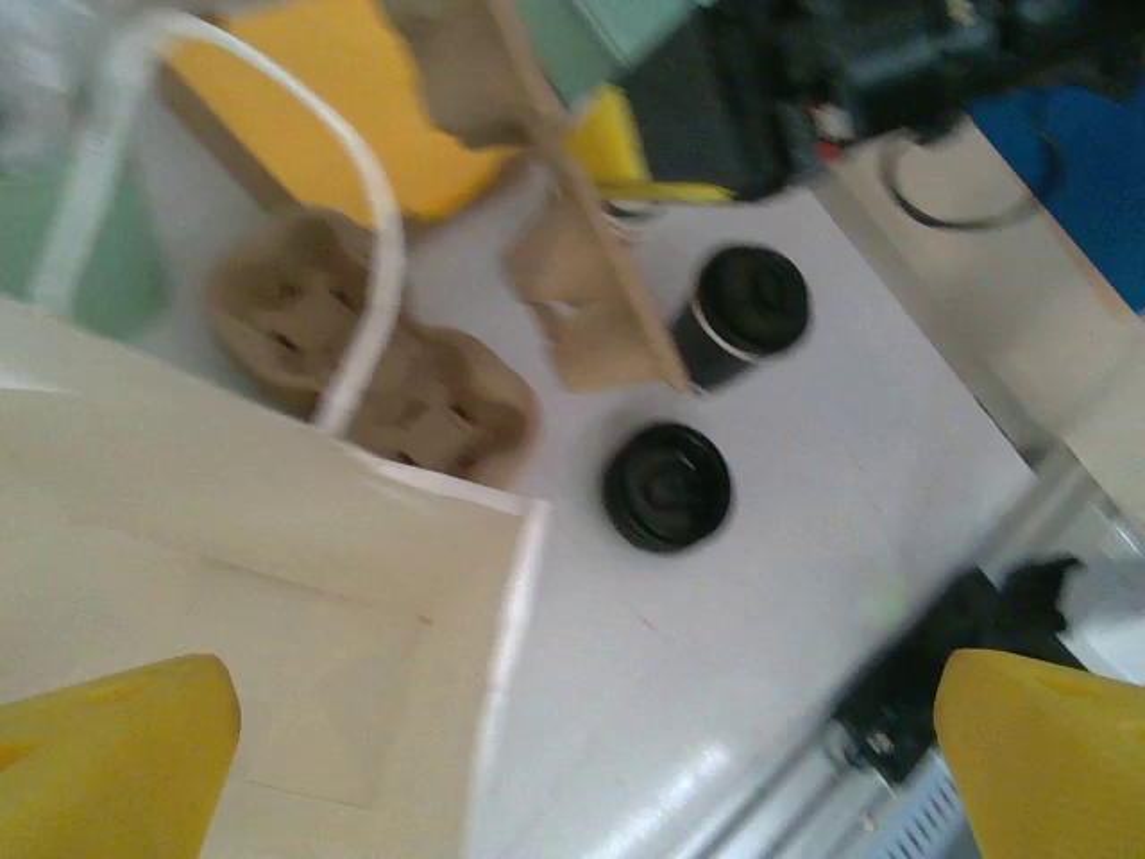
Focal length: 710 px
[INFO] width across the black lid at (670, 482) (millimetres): 91
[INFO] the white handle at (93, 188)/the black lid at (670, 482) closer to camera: white handle
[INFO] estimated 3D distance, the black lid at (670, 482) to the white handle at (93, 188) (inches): 15
